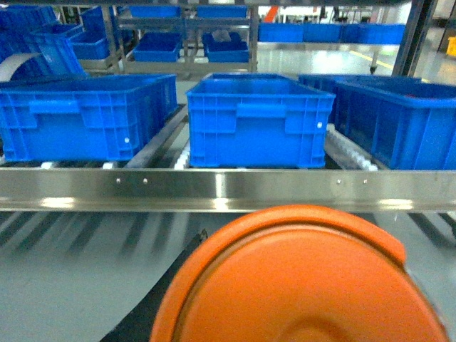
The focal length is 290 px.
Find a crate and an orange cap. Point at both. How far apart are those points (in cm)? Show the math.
Crate: pixel (254, 122), depth: about 61.5 cm
Orange cap: pixel (292, 272), depth: about 7.9 cm
Offset in the image plane: about 14.7 cm
Depth offset = 61.5 - 7.9 = 53.6 cm
Distance = sqrt(offset in the image plane^2 + depth offset^2) = sqrt(14.7^2 + 53.6^2) = 55.6 cm
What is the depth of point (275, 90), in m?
0.981
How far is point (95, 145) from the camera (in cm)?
67.3
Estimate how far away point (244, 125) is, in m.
0.617
